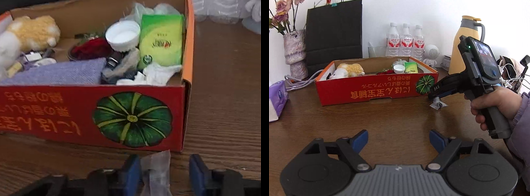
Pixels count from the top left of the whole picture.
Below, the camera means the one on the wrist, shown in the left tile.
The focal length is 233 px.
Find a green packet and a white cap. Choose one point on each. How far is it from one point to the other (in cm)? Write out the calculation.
Green packet: pixel (162, 39), depth ≈ 24.9 cm
White cap: pixel (123, 35), depth ≈ 25.3 cm
Offset in the image plane ≈ 4.5 cm
Depth offset = 25.3 - 24.9 = 0.4 cm
Distance = √(offset in the image plane² + depth offset²) = √(4.5² + 0.4²) = 4.5 cm
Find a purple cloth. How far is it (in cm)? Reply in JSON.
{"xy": [54, 74], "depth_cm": 24.5}
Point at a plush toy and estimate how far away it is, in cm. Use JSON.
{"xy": [23, 35], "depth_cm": 29.9}
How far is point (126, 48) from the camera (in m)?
0.256
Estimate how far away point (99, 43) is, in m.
0.264
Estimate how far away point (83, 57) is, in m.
0.268
